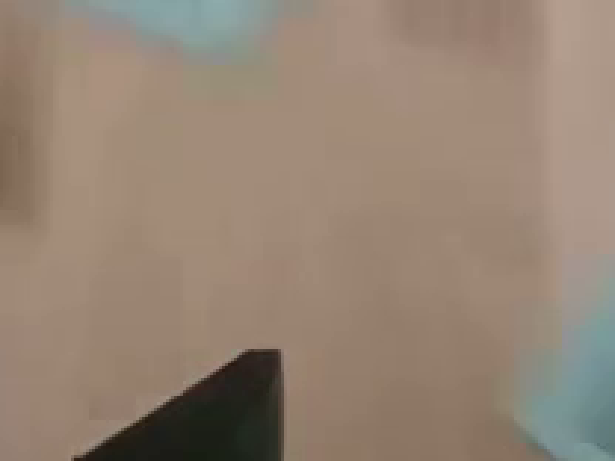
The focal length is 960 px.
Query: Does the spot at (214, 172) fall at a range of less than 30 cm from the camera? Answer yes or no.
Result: yes
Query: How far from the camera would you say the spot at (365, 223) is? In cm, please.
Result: Around 16.7 cm.
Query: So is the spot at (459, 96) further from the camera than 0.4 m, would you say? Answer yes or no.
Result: no
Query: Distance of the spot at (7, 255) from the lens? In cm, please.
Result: About 17.6 cm.
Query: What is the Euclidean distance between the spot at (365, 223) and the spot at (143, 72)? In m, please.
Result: Estimated: 0.051 m.
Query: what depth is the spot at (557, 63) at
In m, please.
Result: About 0.167 m from the camera.
